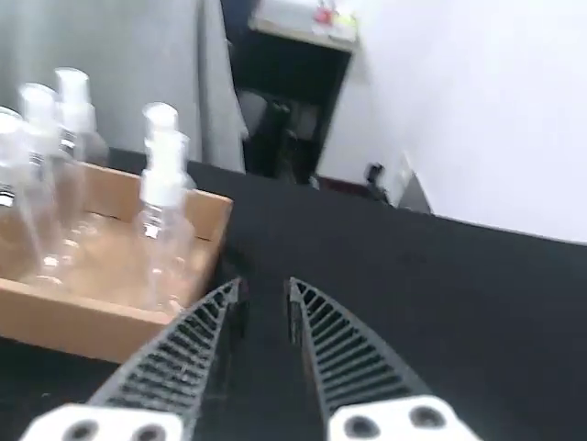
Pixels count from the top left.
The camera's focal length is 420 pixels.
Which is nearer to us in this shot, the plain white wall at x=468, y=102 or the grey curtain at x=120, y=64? The grey curtain
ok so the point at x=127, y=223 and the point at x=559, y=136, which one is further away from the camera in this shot The point at x=559, y=136
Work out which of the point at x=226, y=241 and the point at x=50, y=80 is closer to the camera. The point at x=226, y=241
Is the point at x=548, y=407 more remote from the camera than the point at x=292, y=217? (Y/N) N
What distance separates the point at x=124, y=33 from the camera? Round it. 57 cm
